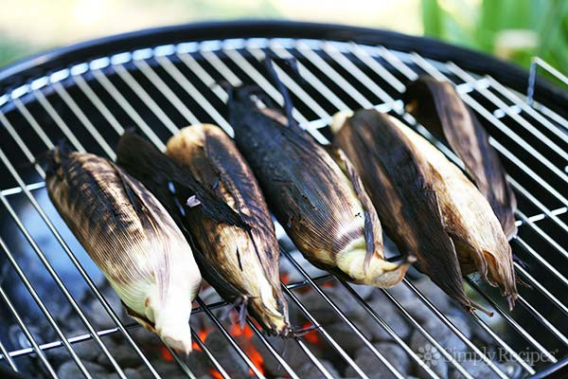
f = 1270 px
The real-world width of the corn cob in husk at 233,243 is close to 2.7 inches.
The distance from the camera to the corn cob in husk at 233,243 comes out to 42.7 inches.
